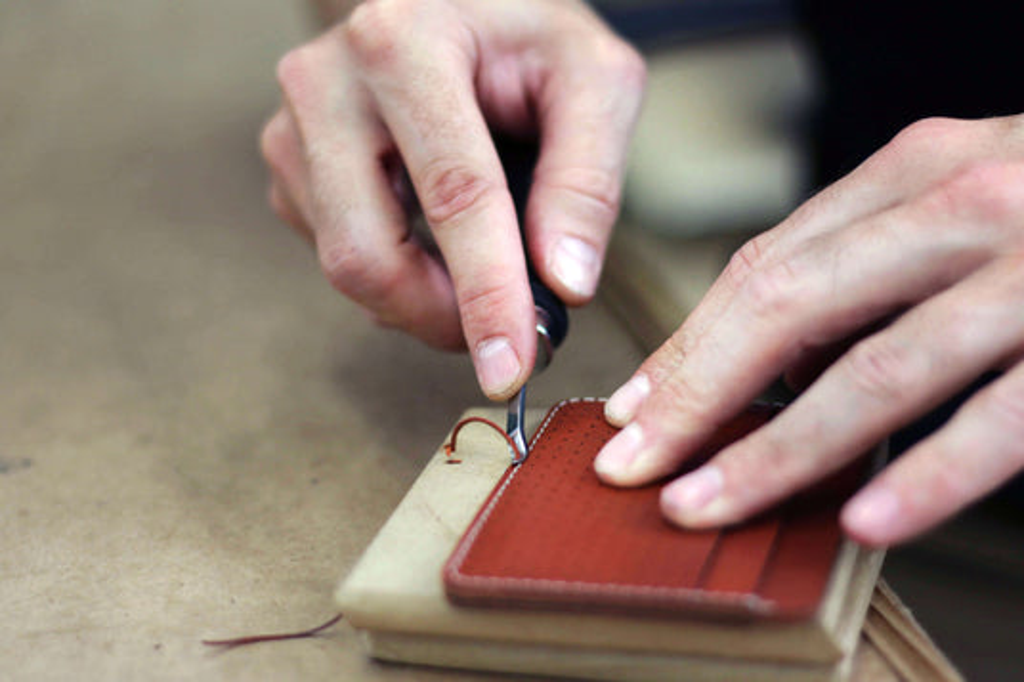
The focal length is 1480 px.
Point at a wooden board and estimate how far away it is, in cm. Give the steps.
Pixel: (568, 639)
Opposite edges: (358, 566), (851, 654)
Apparent size = sqrt((851 - 358)^2 + (654 - 566)^2) = 501 px
Actual size ≈ 10.3 cm
Depth = focal length * actual size / apparent size = 1480 * 10.3 / 501 = 30.4 cm
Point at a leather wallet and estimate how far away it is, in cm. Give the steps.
Pixel: (635, 537)
Opposite edges: (470, 526), (837, 553)
Apparent size = sqrt((837 - 470)^2 + (553 - 526)^2) = 368 px
Actual size ≈ 7.4 cm
Depth = focal length * actual size / apparent size = 1480 * 7.4 / 368 = 29.8 cm
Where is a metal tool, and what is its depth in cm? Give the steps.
Pixel: (541, 293)
Opposite edges: (518, 140), (522, 461)
Apparent size = sqrt((522 - 518)^2 + (461 - 140)^2) = 321 px
Actual size ≈ 8.5 cm
Depth = focal length * actual size / apparent size = 1480 * 8.5 / 321 = 39.2 cm
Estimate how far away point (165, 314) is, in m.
0.494
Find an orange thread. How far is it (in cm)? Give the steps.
Pixel: (272, 637)
Opposite edges: (203, 642), (342, 616)
Apparent size = sqrt((342 - 203)^2 + (642 - 616)^2) = 141 px
Actual size ≈ 3.1 cm
Depth = focal length * actual size / apparent size = 1480 * 3.1 / 141 = 32.5 cm
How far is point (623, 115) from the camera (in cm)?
42.7
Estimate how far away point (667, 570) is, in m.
0.290
